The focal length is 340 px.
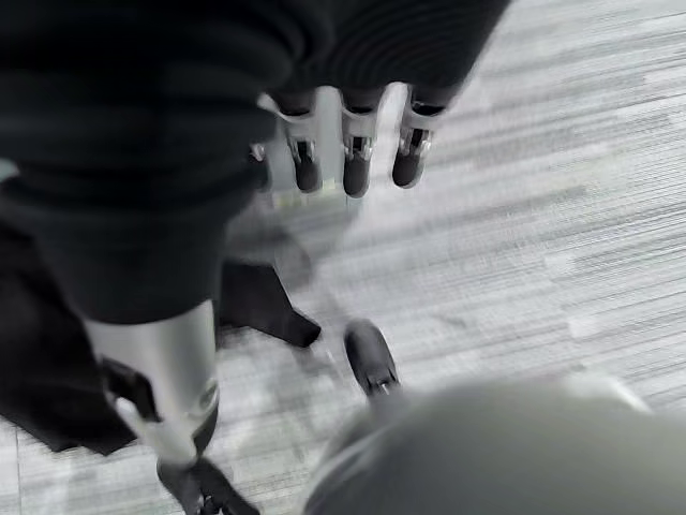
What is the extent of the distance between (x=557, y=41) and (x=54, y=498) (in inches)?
48.27

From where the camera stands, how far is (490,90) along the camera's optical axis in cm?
64.8

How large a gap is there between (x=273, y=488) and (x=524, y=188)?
2.192ft

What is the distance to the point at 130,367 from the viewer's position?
0.222 feet

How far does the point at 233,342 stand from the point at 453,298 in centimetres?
38.8

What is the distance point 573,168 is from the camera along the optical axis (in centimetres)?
62.0

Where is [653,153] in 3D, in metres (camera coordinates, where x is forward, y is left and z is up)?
(0.619, -0.604, 0.219)

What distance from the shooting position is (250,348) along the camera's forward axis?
57.7 cm

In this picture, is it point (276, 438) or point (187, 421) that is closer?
point (187, 421)

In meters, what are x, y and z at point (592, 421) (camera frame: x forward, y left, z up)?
(0.163, -0.129, -0.072)

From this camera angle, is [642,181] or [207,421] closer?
[207,421]

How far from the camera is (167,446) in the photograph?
8.1cm

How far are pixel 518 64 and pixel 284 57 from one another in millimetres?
801

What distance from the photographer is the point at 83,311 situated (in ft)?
0.202

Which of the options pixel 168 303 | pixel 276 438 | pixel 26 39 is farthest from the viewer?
pixel 276 438

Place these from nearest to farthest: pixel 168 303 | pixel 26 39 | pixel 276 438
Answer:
pixel 26 39 → pixel 168 303 → pixel 276 438

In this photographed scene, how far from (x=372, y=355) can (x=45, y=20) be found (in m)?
0.503

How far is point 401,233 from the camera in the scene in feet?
1.992

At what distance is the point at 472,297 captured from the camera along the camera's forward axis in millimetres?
586

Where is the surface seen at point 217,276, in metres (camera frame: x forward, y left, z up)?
(0.069, 0.022, -0.001)

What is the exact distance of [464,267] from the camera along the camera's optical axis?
596mm

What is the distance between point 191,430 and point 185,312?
0.034 m

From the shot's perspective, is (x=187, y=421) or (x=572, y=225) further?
(x=572, y=225)
